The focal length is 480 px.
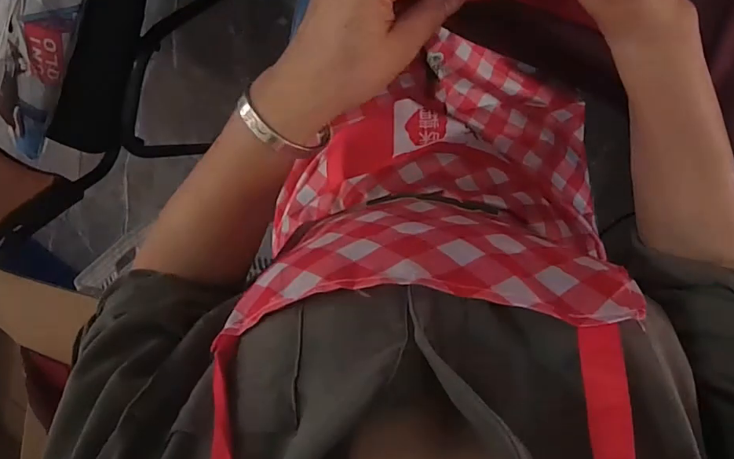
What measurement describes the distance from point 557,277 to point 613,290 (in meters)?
0.03

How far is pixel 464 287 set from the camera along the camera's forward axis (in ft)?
0.65

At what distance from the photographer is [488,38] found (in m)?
0.37

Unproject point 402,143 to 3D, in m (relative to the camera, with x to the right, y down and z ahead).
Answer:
(0.033, -0.081, 0.452)

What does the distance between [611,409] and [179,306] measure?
23.3 cm

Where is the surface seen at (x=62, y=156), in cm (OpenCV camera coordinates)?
(-102.7, -18.8, 136.2)

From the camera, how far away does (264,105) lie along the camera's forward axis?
0.26 meters

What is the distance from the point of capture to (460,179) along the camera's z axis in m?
0.39

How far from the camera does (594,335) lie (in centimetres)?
18.9

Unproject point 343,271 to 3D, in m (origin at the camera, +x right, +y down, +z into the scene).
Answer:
(-0.010, 0.019, 0.214)

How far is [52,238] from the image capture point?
157.7 centimetres

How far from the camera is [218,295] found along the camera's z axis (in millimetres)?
288

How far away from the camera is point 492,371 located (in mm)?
195

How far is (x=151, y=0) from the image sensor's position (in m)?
1.12
